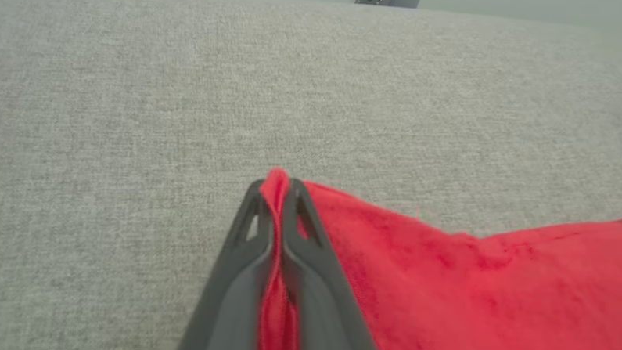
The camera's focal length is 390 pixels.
1. what is distance of the point at column 127, row 212 to the camera
(Unit: millimeters) Tell me briefly.
Maybe 122 millimeters.
2. Need to know the nearer one: the point at column 392, row 179 or the point at column 98, row 206. Answer in a sentence.
That's the point at column 98, row 206.
3. Give me the range from the camera to the point at column 280, row 78. (Unit: millimeters) Tell me briefly.
180 millimeters or so.
4. What's the z-distance of the point at column 132, row 0 from the camera? (Unit: millimeters) Answer in a sentence.
I'd say 193 millimeters.
5. farther from camera: the point at column 341, row 328 or the point at column 34, row 122? Answer in a sentence.
That's the point at column 34, row 122.
6. how far the point at column 34, row 122 from the point at column 127, row 212
(Unit: millimeters) Tell me briefly.
Straight line: 56 millimeters.
7. Measure how far the point at column 280, row 78 and the point at column 132, row 0 are from each other. (Unit: millimeters) Tell me briefly.
roughly 95 millimeters
8. Can you measure the point at column 98, row 206 to the point at column 392, row 179? (Unit: millimeters) Tell me briefly.
Approximately 110 millimeters.
